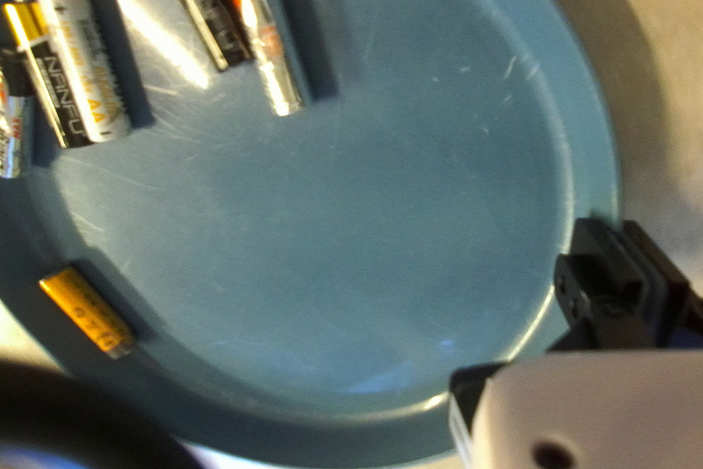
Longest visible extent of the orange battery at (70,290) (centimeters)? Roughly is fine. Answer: About 5 cm.
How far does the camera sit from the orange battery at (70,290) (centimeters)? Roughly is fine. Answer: About 20 cm.
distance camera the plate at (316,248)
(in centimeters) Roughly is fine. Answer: About 19 cm.
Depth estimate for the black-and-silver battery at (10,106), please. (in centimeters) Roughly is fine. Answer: About 17 cm.
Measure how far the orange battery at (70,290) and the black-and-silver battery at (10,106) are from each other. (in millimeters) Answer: About 79 mm.
